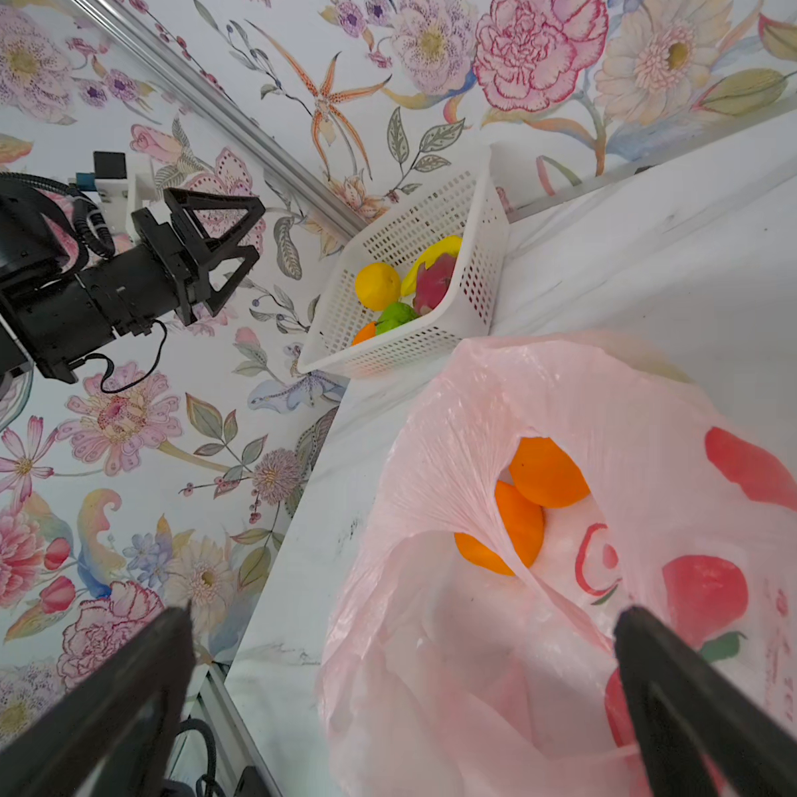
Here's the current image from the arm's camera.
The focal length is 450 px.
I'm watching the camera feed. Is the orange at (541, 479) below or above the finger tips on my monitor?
In the camera image, the orange at (541, 479) is above the finger tips.
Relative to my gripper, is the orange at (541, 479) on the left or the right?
Pretty sure it's right.
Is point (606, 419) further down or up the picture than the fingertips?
In the picture, point (606, 419) appears further up.
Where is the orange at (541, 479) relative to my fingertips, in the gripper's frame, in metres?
The fingertips will meet the orange at (541, 479) after a gripper-frame move of 0.110 metres to the right, 0.135 metres down and 0.224 metres forward.
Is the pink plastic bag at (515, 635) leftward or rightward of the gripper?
From what I can see, right.
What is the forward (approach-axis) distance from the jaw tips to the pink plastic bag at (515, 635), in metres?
Around 0.175 metres to go.
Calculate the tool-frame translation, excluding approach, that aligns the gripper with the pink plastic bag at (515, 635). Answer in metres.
It's 0.090 metres to the right and 0.243 metres down in the gripper's frame.
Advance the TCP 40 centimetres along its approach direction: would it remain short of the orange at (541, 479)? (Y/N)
N
